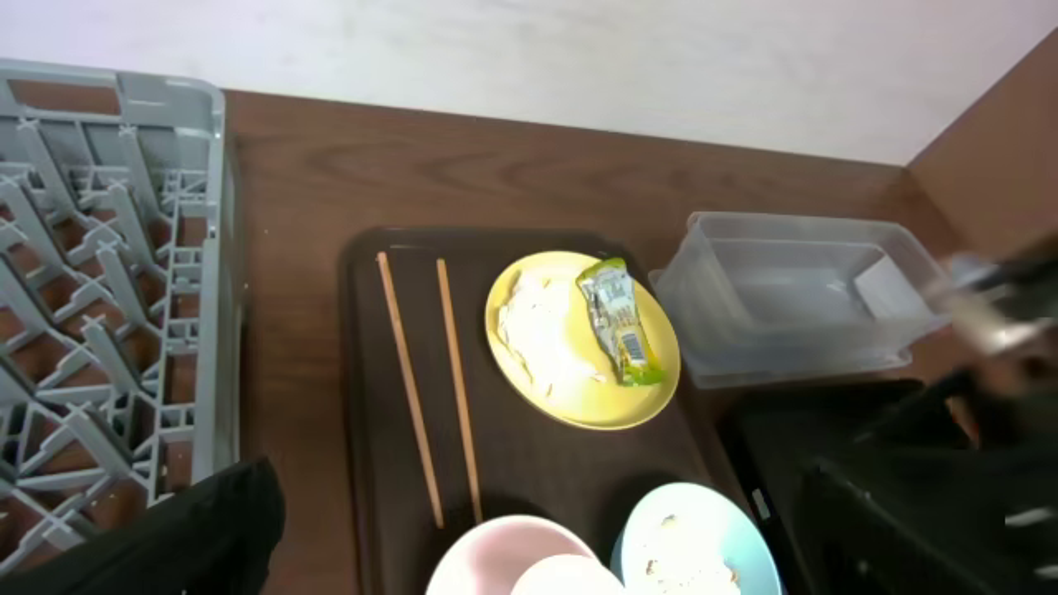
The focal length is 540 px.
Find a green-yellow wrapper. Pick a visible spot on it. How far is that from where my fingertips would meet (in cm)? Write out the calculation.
Where the fingertips would meet: pixel (527, 488), depth ≈ 9.5 cm
Green-yellow wrapper: pixel (604, 281), depth ≈ 51.0 cm
Ahead = object depth − fingertip depth = 51.0 − 9.5 = 41.5 cm
Right of the fingertips ≈ 6.9 cm
Down from the fingertips ≈ -5.0 cm
Straight-line distance = √(ahead² + right² + down²) = √(41.5² + 6.9² + (-5.0)²) = 42.4 cm
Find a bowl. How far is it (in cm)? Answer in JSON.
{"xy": [711, 521], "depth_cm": 40.8}
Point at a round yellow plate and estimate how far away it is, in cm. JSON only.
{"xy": [597, 405], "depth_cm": 45.5}
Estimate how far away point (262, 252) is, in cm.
45.1
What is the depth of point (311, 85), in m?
0.571
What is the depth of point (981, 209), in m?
0.868
